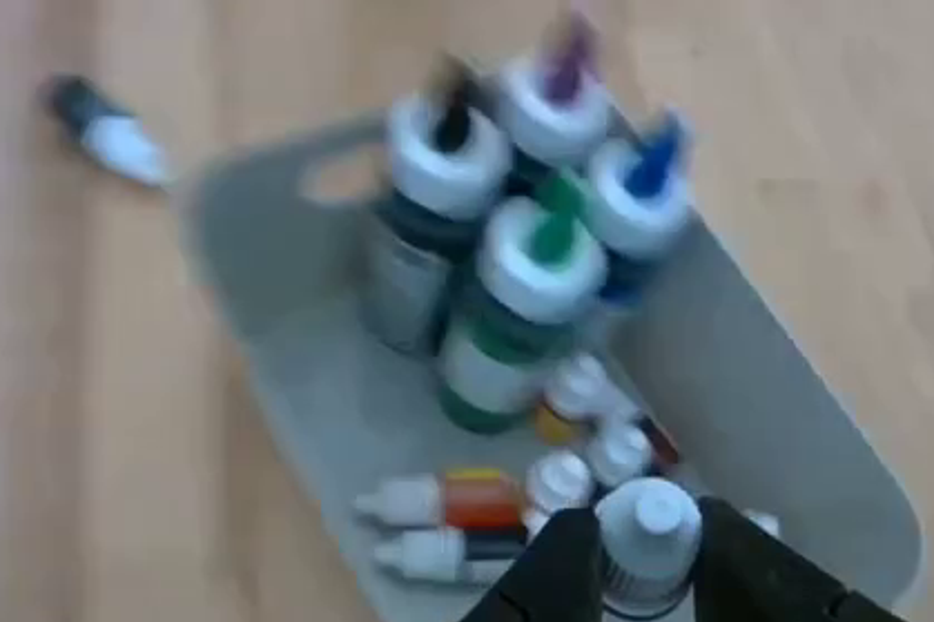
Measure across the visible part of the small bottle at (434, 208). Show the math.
Actual size ≈ 2.8 cm
Edges: (381, 200), (484, 216)
Size in pixels = √((484 - 381)² + (216 - 200)²) = 104 px
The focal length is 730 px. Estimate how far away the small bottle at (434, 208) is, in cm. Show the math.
Distance from the camera = focal length · actual size / size in pixels = 730 · 2.8 / 104 = 19.7 cm
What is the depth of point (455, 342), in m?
0.218
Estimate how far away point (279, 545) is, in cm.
22.9
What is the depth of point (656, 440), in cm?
25.6
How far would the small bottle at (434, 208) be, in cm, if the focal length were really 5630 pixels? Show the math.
Distance from the camera = focal length · actual size / size in pixels = 5630 · 2.8 / 104 = 151.6 cm
